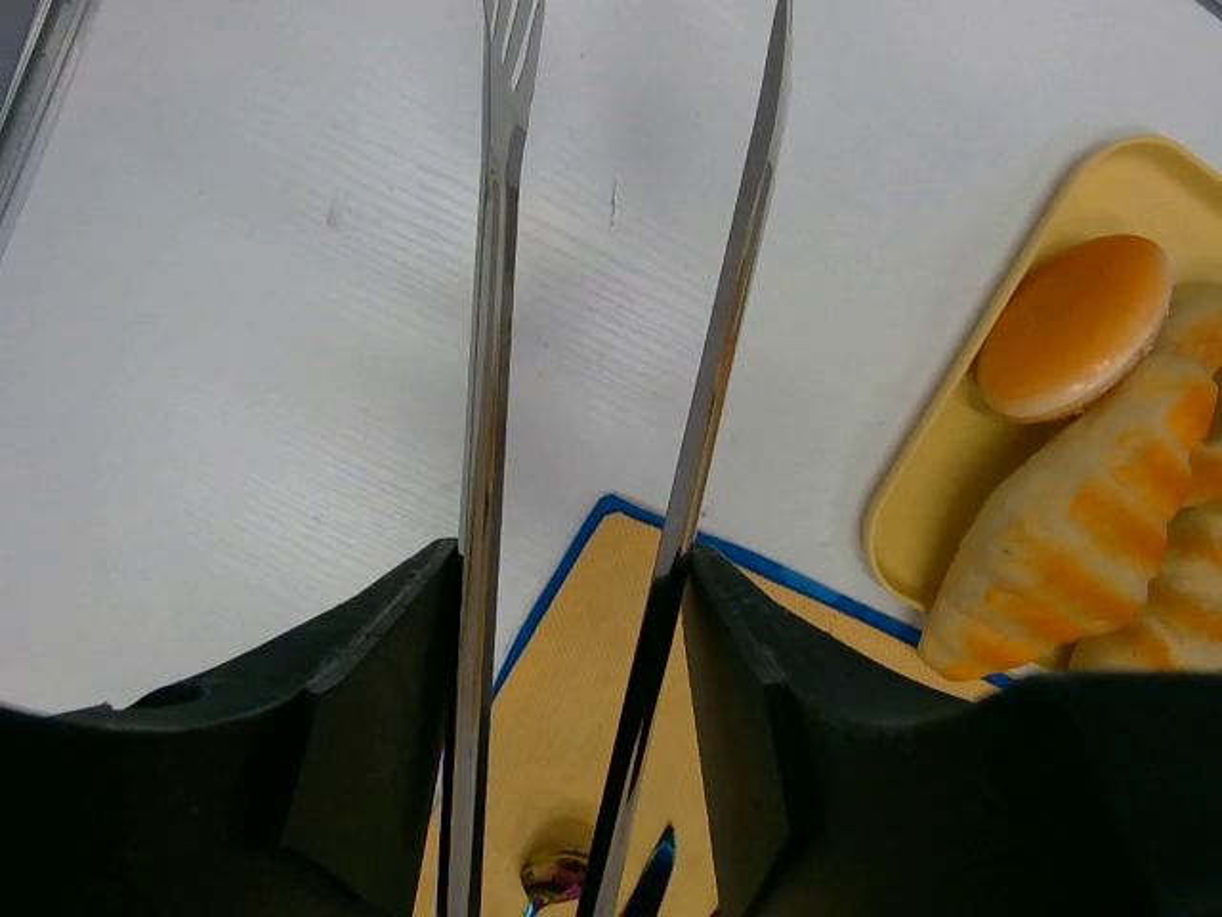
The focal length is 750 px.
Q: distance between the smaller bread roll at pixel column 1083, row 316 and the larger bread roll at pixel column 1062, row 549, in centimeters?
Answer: approximately 9.0 centimeters
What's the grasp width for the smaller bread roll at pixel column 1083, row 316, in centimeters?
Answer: approximately 5.6 centimeters
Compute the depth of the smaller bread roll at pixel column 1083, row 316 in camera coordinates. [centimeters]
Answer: approximately 28.4 centimeters
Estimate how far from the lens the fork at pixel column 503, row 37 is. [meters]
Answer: approximately 0.278 meters
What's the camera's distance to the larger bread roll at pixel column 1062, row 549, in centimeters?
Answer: approximately 27.7 centimeters
